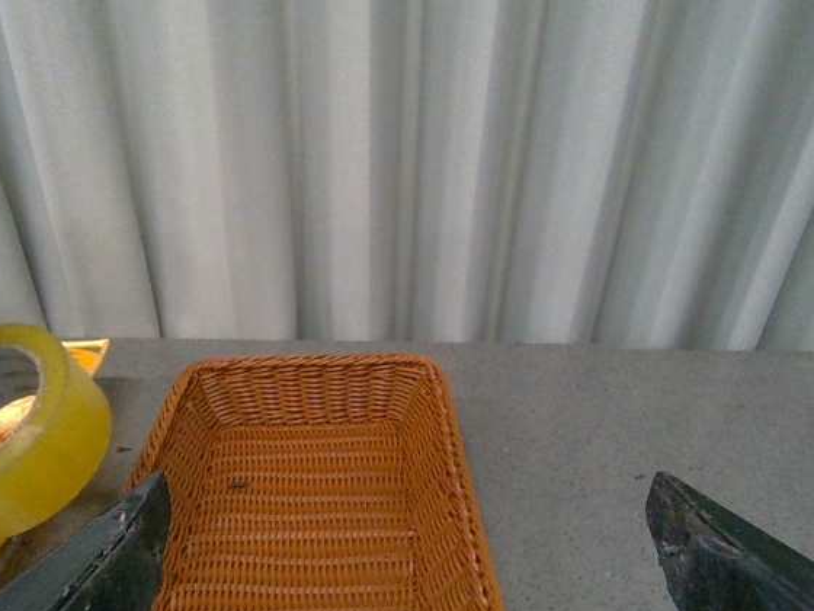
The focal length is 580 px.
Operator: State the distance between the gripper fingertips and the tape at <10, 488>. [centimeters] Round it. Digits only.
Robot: 24
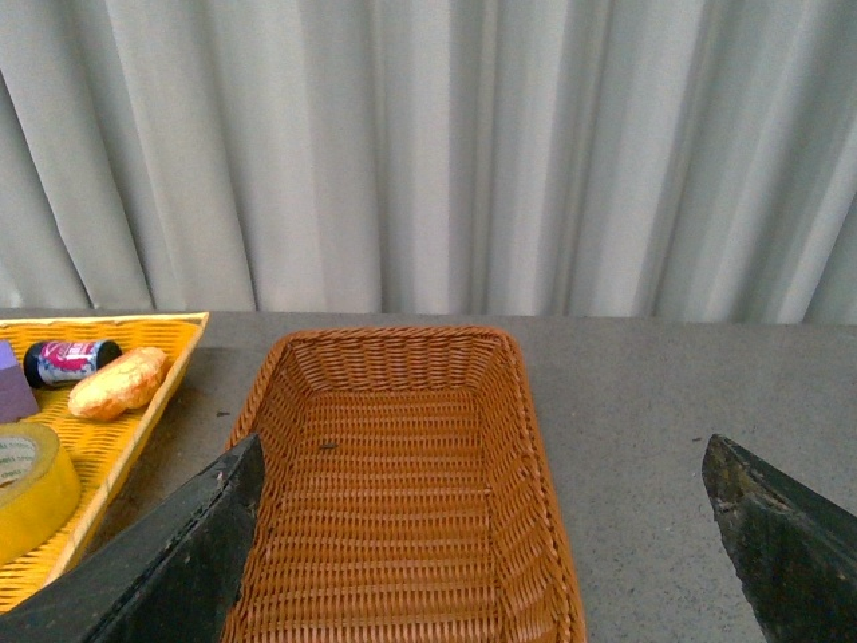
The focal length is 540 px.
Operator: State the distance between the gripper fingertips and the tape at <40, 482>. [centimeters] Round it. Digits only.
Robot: 42
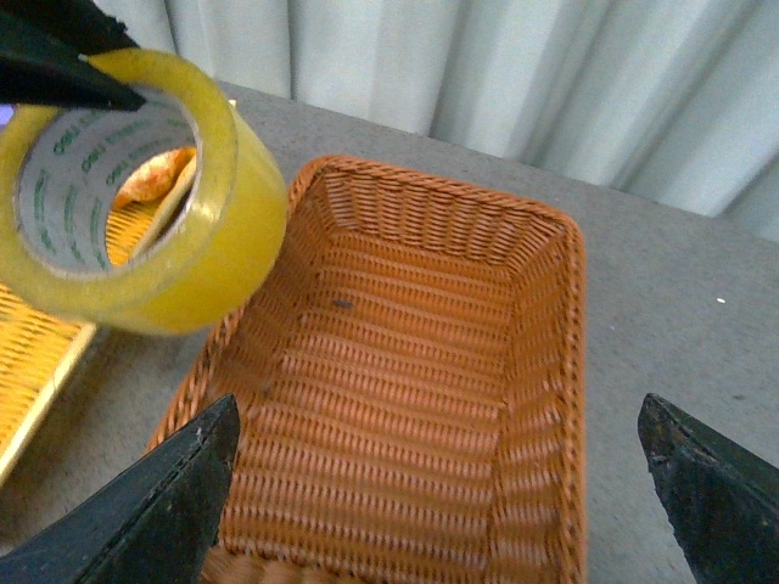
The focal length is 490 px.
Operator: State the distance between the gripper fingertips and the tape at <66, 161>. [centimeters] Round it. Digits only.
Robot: 20
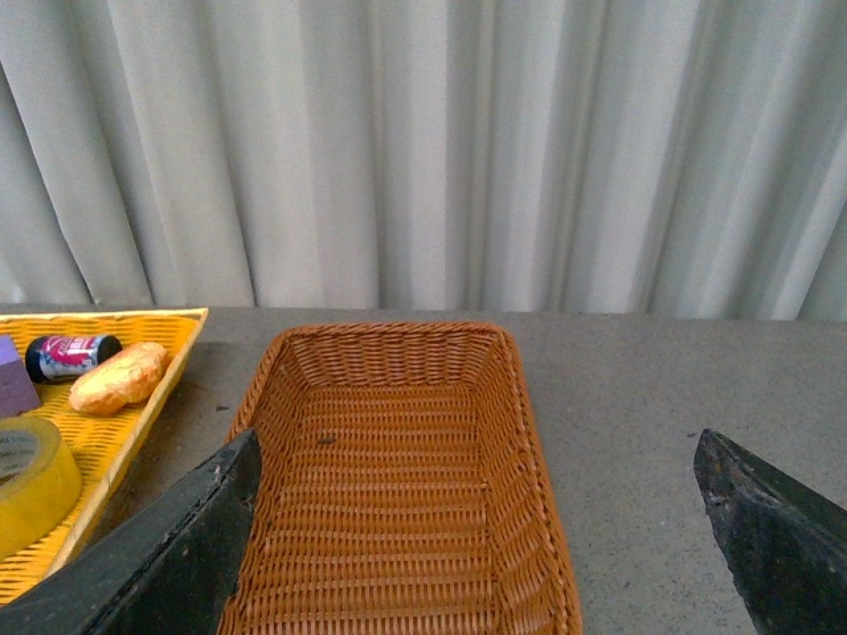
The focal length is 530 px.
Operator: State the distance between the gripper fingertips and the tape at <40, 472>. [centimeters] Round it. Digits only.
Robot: 42
